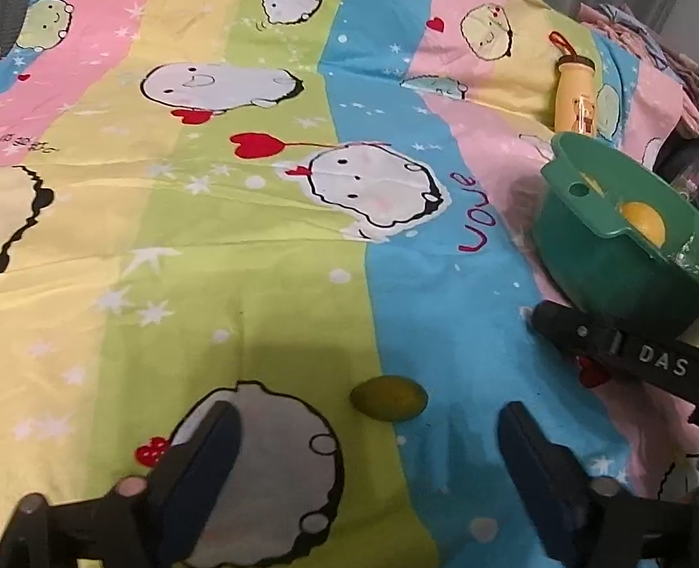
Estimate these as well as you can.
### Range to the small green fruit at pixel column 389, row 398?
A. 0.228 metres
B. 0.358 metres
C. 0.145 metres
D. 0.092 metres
C

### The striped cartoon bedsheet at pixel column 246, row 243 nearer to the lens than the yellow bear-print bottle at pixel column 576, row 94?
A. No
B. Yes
B

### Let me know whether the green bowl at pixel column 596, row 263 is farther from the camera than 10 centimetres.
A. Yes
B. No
A

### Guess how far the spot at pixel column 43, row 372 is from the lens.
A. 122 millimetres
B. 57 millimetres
A

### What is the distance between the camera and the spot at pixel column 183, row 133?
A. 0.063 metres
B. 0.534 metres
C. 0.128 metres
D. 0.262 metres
D

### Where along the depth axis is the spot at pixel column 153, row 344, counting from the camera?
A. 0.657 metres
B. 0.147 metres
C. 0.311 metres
B

